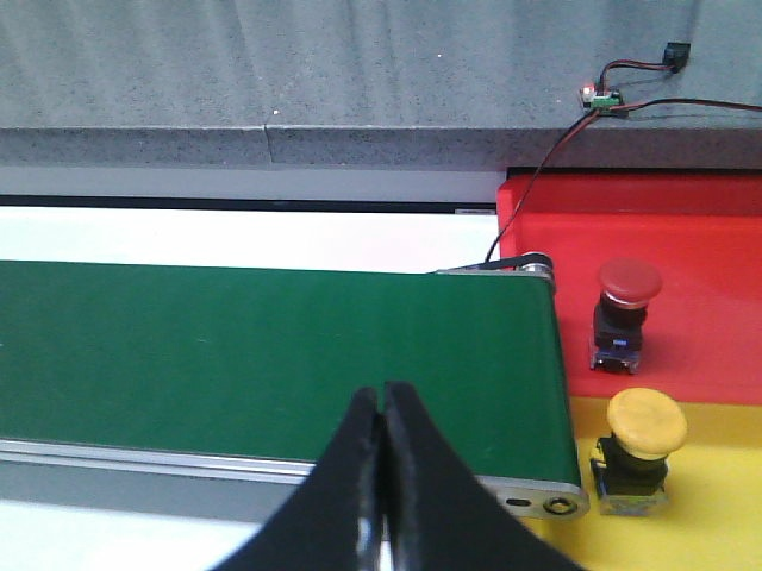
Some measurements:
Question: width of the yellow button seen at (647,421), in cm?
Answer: About 3.7 cm

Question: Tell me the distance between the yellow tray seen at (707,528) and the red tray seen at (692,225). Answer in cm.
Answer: About 29.0 cm

